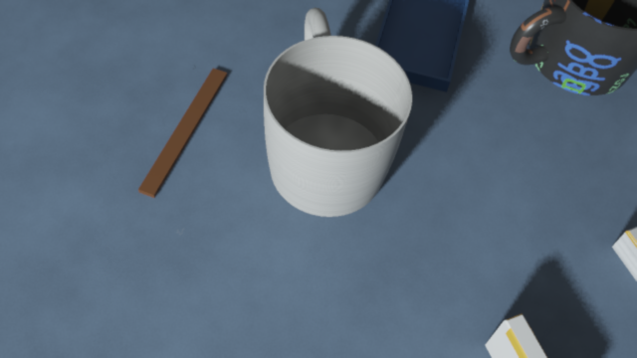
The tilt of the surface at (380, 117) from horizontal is 85 degrees.
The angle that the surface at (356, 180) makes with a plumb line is 3 degrees.
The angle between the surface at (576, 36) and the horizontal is 89 degrees.
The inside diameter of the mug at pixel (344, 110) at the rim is 7.1 centimeters.
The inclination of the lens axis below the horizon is 58 degrees.
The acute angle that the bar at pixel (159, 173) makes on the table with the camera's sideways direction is 69 degrees.
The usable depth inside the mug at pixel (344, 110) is 6.1 centimeters.
